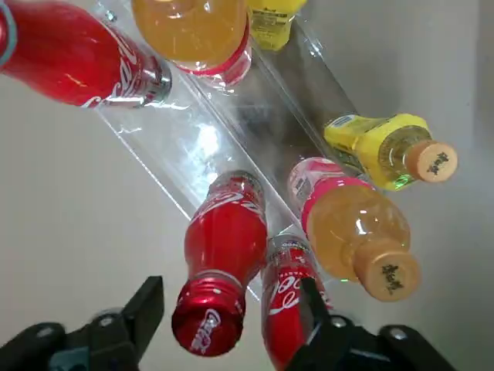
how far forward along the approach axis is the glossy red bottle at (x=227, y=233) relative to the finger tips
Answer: 0.6 cm
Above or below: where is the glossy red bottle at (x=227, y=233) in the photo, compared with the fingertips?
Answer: above
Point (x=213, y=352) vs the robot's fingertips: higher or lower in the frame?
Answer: lower
